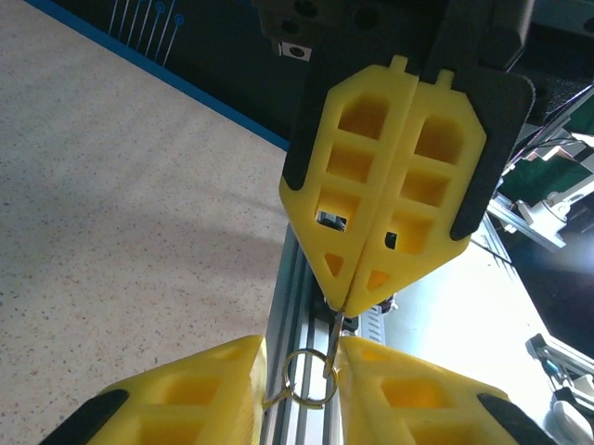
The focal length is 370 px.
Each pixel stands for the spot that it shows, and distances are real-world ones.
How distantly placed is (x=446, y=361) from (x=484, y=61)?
0.561m

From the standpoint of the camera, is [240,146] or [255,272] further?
[240,146]

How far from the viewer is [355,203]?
10.2 cm

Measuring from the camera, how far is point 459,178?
3.72 inches

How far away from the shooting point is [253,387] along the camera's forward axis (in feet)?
0.242

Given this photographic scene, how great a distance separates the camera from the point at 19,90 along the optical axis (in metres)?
0.470

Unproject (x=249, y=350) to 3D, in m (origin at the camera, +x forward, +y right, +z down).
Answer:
(0.080, -0.010, 0.028)

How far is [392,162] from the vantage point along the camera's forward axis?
0.317 feet

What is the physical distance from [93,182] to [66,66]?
0.261 meters

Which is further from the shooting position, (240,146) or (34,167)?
(240,146)

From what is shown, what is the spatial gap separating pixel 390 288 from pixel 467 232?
0.026m

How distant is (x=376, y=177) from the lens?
0.097 meters

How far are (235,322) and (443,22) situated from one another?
0.364 meters

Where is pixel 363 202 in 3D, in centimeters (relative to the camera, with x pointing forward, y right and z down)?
(10.0, 1.9, -0.5)

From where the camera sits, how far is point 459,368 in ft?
1.829

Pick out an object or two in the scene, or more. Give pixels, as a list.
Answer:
- key (336,336)
- ring (311,404)

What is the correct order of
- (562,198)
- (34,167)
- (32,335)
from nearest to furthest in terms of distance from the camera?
1. (32,335)
2. (34,167)
3. (562,198)

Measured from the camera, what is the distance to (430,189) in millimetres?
101
